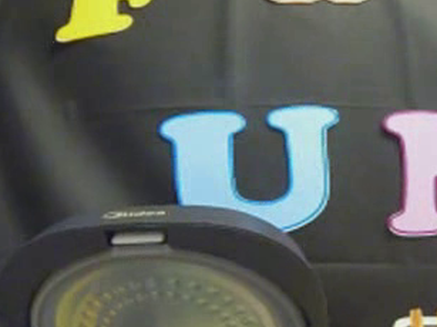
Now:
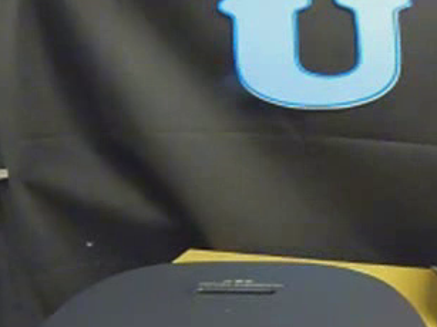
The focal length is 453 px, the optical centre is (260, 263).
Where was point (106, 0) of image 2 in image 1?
[56, 118]
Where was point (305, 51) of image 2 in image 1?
[241, 178]
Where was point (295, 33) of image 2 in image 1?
[231, 158]
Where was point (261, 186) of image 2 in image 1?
hidden
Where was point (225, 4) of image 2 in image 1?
[166, 128]
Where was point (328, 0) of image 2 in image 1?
[261, 121]
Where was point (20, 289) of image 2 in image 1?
out of view
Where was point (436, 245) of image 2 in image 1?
out of view
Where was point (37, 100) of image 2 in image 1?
out of view
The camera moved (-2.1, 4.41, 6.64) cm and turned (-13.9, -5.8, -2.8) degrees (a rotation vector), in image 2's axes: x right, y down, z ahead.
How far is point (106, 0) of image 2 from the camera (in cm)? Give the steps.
Match in image 1: (56, 118)
Lens distortion: too large to triangulate
Estimated depth ≈ 75.2 cm
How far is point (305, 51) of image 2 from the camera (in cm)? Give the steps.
Match in image 1: (241, 178)
Lens distortion: too large to triangulate
Estimated depth ≈ 73.2 cm
